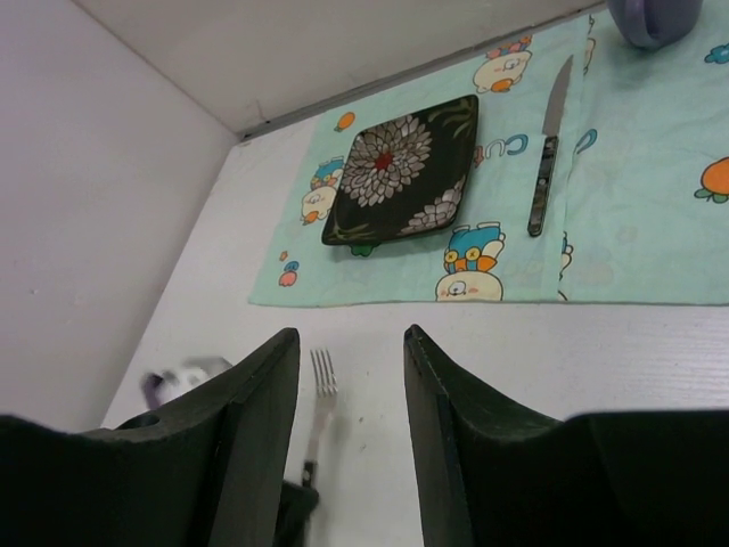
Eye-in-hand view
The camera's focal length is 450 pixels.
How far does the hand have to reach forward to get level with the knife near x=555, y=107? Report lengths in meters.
0.358
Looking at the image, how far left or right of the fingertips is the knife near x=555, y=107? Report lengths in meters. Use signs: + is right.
+0.206
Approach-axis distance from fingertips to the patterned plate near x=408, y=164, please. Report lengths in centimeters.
38.8
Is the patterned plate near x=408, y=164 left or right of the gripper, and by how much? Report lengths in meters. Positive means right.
+0.059
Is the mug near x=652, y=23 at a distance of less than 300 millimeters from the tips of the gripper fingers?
No.
